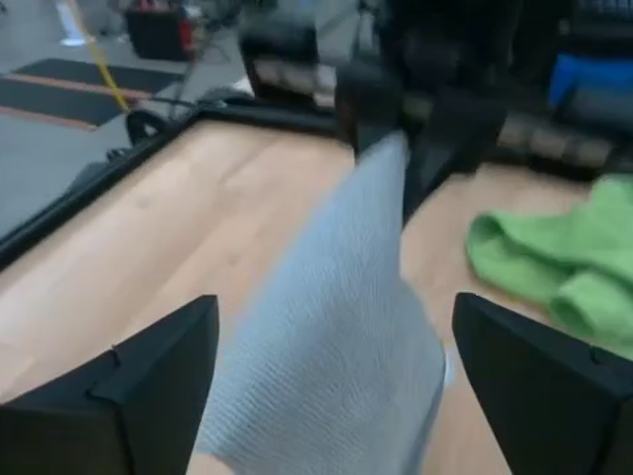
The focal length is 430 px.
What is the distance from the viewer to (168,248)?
1.384 ft

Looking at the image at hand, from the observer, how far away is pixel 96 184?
49.1cm

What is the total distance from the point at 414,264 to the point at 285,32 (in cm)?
25.9

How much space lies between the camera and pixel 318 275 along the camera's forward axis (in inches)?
5.75

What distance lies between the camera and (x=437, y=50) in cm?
19.1

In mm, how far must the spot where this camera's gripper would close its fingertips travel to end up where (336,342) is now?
42

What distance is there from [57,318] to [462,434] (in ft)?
1.075

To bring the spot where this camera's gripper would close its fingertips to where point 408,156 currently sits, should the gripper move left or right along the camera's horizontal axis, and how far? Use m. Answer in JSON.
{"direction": "right", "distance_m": 0.034}

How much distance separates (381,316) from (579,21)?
2.982 feet

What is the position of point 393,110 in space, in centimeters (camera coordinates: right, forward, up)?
(3.4, 18.9, 5.6)

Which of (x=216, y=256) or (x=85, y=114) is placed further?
(x=85, y=114)

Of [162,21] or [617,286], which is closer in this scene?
[617,286]

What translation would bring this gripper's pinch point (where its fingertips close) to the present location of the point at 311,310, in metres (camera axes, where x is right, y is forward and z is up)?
(-0.007, 0.031, -0.004)

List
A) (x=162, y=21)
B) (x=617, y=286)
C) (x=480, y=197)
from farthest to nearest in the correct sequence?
(x=162, y=21) > (x=480, y=197) > (x=617, y=286)

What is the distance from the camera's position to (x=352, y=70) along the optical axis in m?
0.192

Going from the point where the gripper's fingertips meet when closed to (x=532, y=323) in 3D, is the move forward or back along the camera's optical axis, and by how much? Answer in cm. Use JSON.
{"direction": "back", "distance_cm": 2.2}

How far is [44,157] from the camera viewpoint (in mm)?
2394

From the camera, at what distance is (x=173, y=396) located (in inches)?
3.00

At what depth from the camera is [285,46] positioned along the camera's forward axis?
20.6cm

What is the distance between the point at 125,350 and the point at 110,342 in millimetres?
298

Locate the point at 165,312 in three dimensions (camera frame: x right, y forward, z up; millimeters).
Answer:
(-128, 356, -63)

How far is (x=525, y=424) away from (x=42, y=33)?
5409mm

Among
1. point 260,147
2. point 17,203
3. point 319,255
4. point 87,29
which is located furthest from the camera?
point 87,29

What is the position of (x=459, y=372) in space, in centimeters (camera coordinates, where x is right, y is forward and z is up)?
(10.4, 31.2, -9.8)

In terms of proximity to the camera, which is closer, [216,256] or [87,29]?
[216,256]

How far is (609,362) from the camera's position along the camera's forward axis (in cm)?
7.1

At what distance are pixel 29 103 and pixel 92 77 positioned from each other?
0.588 m
